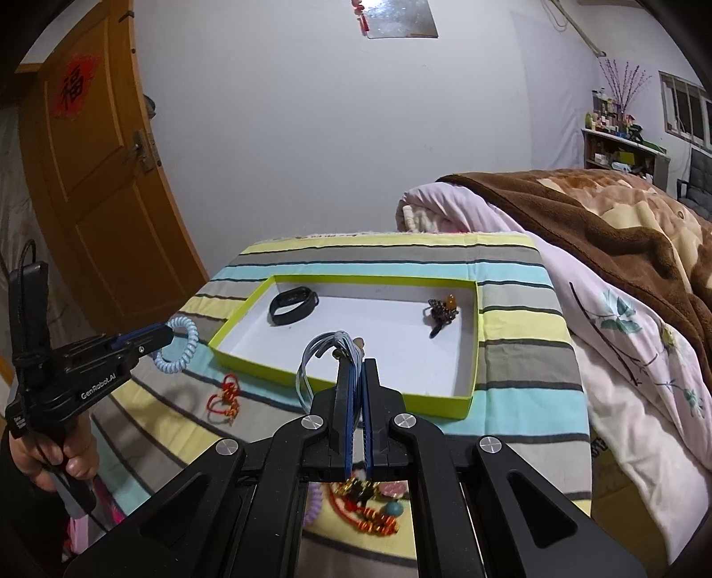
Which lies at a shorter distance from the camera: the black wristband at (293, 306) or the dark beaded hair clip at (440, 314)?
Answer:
the dark beaded hair clip
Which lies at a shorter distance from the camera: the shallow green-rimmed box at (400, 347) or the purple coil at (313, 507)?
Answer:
the purple coil
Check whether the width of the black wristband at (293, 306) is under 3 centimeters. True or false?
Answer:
false
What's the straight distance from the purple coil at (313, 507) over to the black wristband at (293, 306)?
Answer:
0.262 meters
